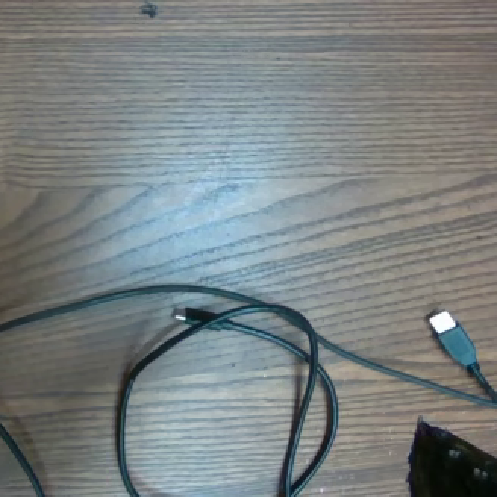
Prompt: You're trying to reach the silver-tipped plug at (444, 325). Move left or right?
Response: right

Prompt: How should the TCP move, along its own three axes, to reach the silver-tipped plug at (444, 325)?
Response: 17.9 cm right, 10.5 cm down and 21.1 cm forward.

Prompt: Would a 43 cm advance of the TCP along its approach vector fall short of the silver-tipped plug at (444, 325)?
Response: No.

